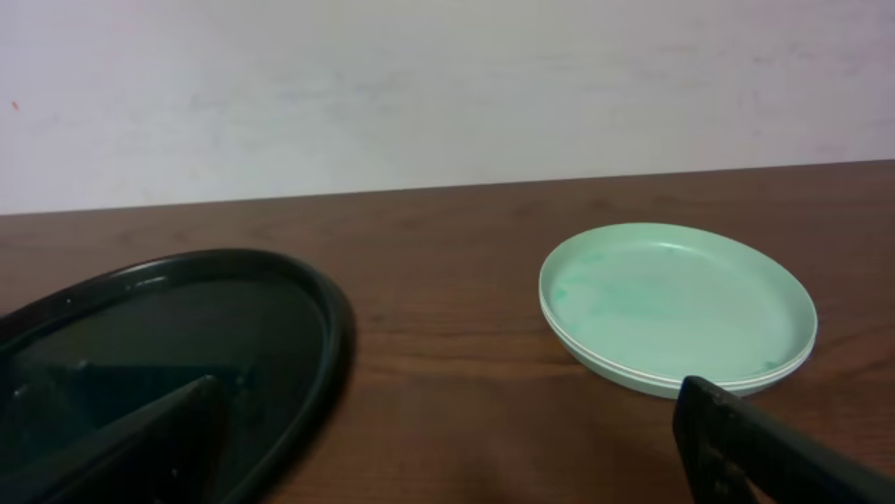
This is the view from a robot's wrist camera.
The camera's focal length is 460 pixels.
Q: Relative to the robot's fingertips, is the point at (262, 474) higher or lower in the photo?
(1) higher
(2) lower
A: 2
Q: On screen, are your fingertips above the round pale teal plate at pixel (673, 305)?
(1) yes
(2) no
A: 2
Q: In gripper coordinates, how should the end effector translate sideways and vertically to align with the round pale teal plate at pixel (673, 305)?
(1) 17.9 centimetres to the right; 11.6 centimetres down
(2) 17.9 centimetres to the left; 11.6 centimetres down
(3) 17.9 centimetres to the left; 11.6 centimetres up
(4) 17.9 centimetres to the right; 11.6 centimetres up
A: 1
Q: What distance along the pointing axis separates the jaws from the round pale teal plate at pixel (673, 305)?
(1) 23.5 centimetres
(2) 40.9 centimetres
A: 1
